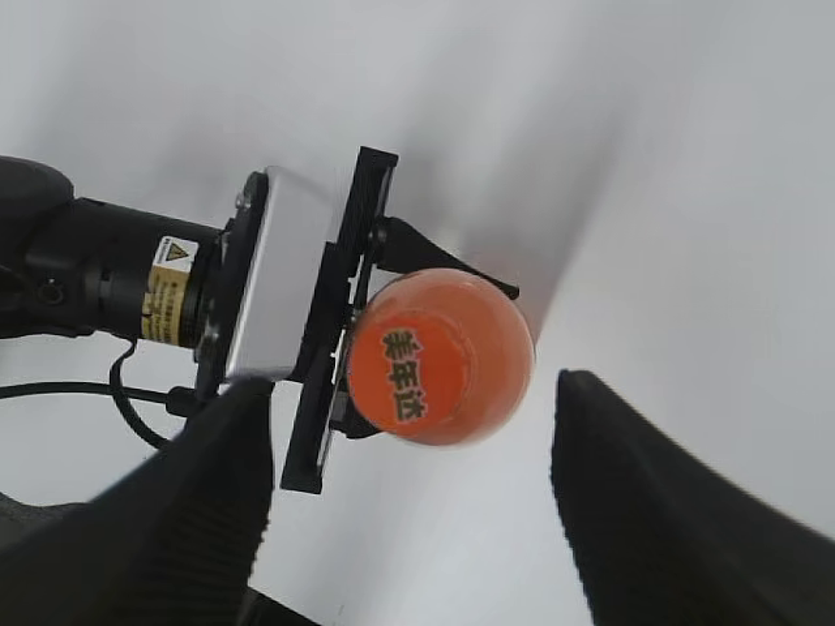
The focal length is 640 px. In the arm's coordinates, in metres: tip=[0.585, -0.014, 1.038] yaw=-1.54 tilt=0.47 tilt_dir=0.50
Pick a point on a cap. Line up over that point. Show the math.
Cap: at (407, 367)
Where the gripper would land: (440, 395)
Gap right in the image ~ -0.008 m
Gap up in the image ~ 0.006 m
Image right, in the arm's axes = (cos(yaw), sin(yaw)) = (cos(-1.54), sin(-1.54)) = (0.031, -1.000)
Image up, in the arm's axes = (-sin(yaw), cos(yaw)) = (1.000, 0.031)
Move = gap right * image right + gap up * image up = -0.008 * (0.031, -1.000) + 0.006 * (1.000, 0.031) = (0.006, 0.008) m
New position = tip + move = (0.585, -0.014) + (0.006, 0.008) = (0.591, -0.006) m
Length of the move = sqrt(0.006**2 + 0.008**2) = 0.010 m
Lined up to begin with (within 0.02 m)? 0.010 < 0.02, so yes
